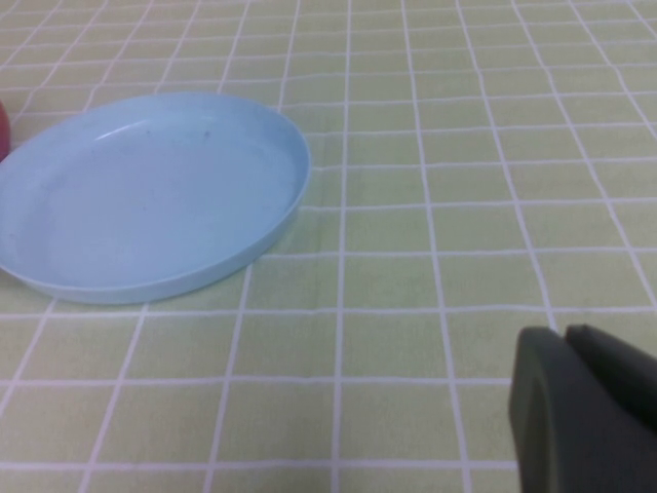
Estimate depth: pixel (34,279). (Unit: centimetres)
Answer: About 32.2 centimetres from the camera.
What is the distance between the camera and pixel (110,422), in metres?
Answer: Estimated at 0.277 metres.
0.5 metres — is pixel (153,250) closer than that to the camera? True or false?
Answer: true
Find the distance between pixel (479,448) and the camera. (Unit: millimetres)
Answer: About 258 millimetres.
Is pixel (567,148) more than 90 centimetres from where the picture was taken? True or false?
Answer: false
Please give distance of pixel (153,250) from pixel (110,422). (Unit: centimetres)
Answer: It comes to 11.8 centimetres.
